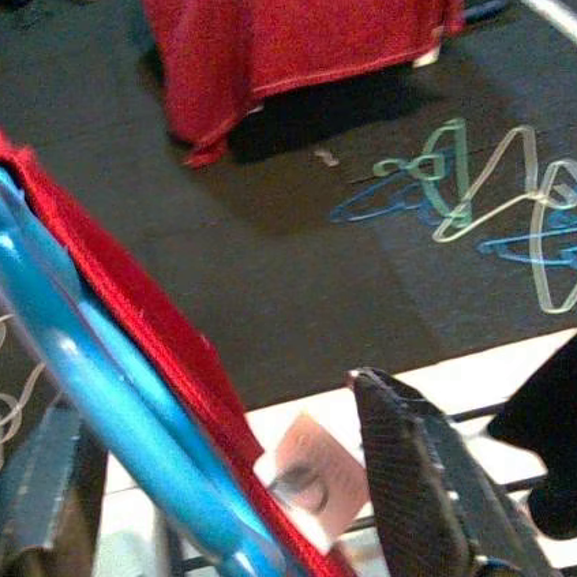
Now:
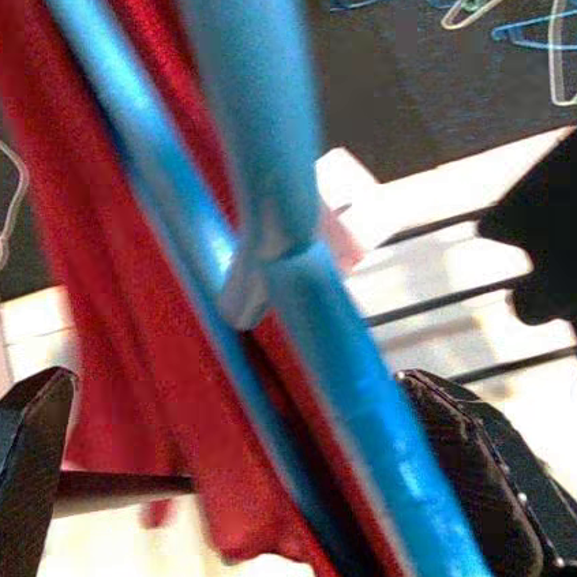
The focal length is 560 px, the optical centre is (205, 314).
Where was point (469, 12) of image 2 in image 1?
[457, 229]
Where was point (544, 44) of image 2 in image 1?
[528, 258]
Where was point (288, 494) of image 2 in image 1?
moved
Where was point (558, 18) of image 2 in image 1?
[537, 237]
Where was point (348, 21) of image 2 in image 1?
[350, 231]
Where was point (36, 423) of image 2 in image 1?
on the gripper
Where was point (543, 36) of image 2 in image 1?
[526, 251]
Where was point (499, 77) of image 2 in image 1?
[490, 284]
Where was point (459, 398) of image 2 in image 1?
on the gripper
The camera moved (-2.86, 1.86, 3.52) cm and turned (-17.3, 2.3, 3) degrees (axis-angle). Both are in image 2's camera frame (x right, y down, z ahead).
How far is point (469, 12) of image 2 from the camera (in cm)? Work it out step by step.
Match in image 1: (457, 229)
Lens distortion: small
Without the rotation = (457, 229) rotated by (17.3, -2.3, -3) degrees = (445, 31)
Parallax in x = 445 - 469 = -24 px
Pixels from centre = 445 - 205 = 240 px
Depth = (focal length * move right - pixels from centre * move ahead) / parallax = (560 * (-2.86) - 240 * 3.52) / (-24) = (-1601.6 - 844.8) / (-24) = -2446.4 / (-24) = 101.9 cm
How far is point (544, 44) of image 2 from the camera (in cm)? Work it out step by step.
Match in image 1: (528, 258)
Lens distortion: small
Without the rotation = (528, 258) rotated by (17.3, -2.3, -3) degrees = (516, 62)
Parallax in x = 516 - 544 = -28 px
Pixels from centre = 516 - 205 = 311 px
Depth = (focal length * move right - pixels from centre * move ahead) / parallax = (560 * (-2.86) - 311 * 3.52) / (-28) = (-1601.6 - 1094.72) / (-28) = -2696.32 / (-28) = 96.3 cm
